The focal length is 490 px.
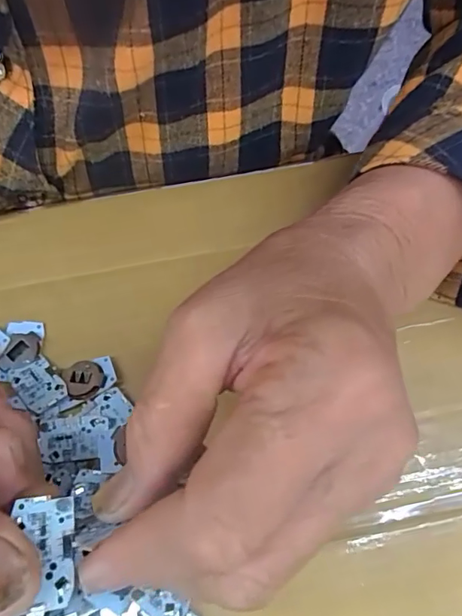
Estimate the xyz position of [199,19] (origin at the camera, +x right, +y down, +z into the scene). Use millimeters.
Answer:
(-12, -110, 192)

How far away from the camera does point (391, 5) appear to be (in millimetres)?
203

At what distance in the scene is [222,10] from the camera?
0.648 feet

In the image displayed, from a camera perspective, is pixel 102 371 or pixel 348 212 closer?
pixel 348 212

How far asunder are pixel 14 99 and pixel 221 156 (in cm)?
9.7

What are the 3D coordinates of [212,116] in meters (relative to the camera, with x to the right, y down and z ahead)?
(-0.008, -0.090, 0.235)

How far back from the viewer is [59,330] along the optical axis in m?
0.238

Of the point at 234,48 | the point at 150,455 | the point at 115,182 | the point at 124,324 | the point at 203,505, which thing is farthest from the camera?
the point at 115,182

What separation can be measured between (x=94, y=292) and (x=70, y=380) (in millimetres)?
47

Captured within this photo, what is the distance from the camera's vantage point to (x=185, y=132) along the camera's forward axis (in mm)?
240

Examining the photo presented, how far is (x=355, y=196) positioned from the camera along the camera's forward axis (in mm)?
173

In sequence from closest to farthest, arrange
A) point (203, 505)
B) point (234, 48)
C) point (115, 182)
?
point (203, 505) → point (234, 48) → point (115, 182)

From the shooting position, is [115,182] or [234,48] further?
[115,182]

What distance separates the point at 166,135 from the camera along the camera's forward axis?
0.778 feet

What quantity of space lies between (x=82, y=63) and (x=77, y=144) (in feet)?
0.108

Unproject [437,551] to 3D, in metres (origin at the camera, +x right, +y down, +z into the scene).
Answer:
(0.085, 0.100, 0.192)

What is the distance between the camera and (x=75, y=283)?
0.248 m

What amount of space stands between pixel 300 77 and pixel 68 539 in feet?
0.699

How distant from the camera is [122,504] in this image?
0.135m

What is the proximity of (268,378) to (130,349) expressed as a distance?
0.132m

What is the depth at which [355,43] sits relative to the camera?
21.5cm

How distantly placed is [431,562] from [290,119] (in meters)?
0.213

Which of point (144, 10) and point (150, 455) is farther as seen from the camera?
point (144, 10)
